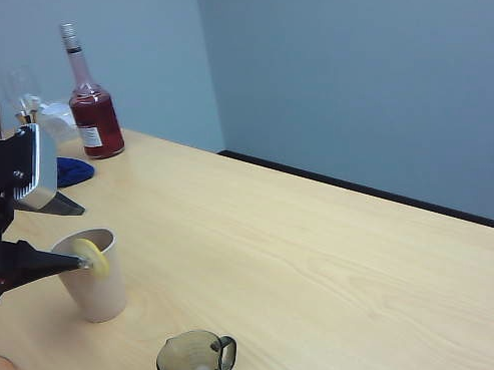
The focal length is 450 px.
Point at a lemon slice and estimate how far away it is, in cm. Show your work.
Pixel: (85, 249)
Edge pixels: (77, 239), (107, 276)
Size in pixels = sqrt((107 - 77)^2 + (276 - 239)^2) = 48 px
True size ≈ 5.4 cm
Depth = focal length * true size / size in pixels = 450 * 5.4 / 48 = 50.6 cm
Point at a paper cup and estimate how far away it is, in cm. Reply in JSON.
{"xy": [100, 297], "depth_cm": 52.9}
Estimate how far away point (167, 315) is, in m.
0.54
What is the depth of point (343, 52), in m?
1.65
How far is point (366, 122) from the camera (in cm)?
173.7
